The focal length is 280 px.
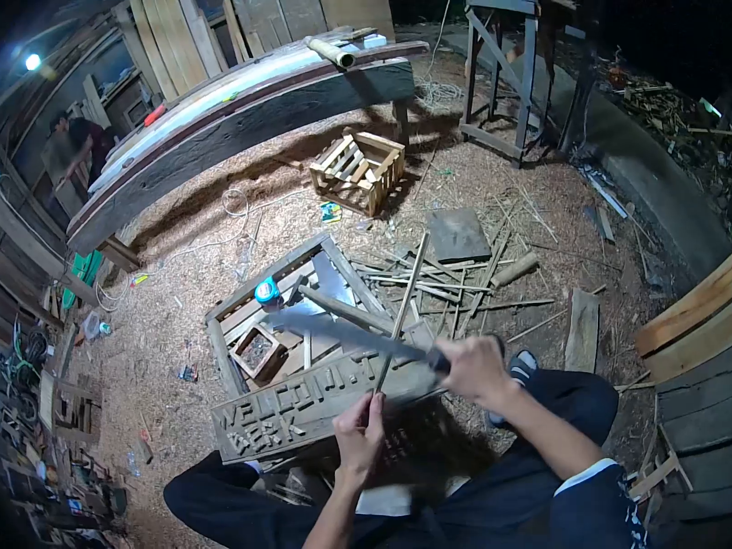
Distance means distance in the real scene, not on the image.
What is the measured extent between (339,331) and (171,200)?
1549 millimetres

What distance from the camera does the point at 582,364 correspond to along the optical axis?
68.8 centimetres

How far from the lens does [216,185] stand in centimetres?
133.1

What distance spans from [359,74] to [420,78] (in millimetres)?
1272

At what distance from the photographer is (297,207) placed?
1.27 meters

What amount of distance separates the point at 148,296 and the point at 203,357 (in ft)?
2.14

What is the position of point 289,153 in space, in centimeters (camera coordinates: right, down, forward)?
(-41.0, -63.9, 136.2)

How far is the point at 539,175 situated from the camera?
1168 millimetres

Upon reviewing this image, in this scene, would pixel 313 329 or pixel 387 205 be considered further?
pixel 387 205

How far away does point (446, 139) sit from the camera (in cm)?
140.3

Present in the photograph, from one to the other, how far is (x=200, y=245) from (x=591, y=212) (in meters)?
2.01

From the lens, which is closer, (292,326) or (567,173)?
(292,326)

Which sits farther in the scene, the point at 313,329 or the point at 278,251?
the point at 278,251

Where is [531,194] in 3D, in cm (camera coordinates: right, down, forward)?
(77.0, -38.3, 111.8)

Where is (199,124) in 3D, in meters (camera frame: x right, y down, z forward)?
(-0.691, -0.614, 0.889)

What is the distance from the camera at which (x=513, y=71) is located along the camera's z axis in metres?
0.83

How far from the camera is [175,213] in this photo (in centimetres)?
140.3

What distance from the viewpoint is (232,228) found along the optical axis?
4.239 ft

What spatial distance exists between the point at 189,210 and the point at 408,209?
47.75 inches

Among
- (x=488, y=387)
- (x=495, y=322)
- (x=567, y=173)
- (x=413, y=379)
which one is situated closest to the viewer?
(x=488, y=387)

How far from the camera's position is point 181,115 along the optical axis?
39.49 inches

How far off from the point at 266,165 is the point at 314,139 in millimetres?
292

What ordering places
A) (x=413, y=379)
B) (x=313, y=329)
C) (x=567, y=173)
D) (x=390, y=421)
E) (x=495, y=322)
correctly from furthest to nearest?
(x=567, y=173), (x=495, y=322), (x=390, y=421), (x=313, y=329), (x=413, y=379)
